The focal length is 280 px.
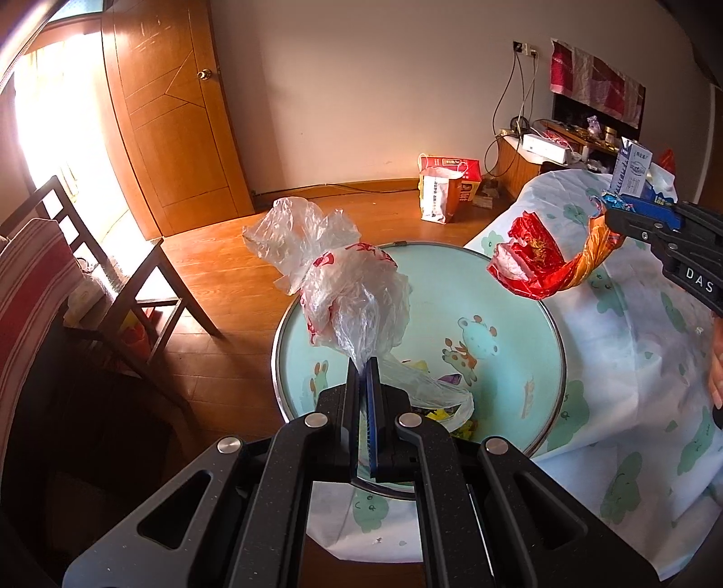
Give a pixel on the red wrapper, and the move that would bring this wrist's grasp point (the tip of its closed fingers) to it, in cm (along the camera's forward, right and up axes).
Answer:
(529, 258), offset (4.1, 11.9, 6.2)

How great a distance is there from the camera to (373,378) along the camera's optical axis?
0.10 metres

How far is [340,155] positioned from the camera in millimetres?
1534

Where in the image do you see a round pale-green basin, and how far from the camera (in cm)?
[538,312], 20.2 cm

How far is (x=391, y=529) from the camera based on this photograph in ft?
0.83

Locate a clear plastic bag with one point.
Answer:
(344,290)

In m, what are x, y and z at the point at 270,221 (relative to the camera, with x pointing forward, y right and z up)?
(0.156, -0.054, 0.045)

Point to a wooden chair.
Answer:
[136, 290]

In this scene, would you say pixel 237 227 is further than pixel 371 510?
Yes

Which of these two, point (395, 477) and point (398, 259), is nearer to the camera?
point (395, 477)

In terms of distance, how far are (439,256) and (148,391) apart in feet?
3.83

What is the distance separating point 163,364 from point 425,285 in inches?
44.45

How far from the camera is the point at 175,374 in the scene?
0.89 meters

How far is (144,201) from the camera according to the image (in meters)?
1.45

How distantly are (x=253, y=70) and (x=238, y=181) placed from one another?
2.290ft

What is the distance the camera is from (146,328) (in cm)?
98.2

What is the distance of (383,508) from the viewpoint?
10.87 inches

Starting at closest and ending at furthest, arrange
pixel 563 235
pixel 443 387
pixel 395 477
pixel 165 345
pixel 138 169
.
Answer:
pixel 395 477 < pixel 443 387 < pixel 563 235 < pixel 165 345 < pixel 138 169

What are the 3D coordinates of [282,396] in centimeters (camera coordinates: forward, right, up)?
(16.6, -5.1, -6.3)

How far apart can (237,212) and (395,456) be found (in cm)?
185.4

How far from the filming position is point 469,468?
2.53 inches
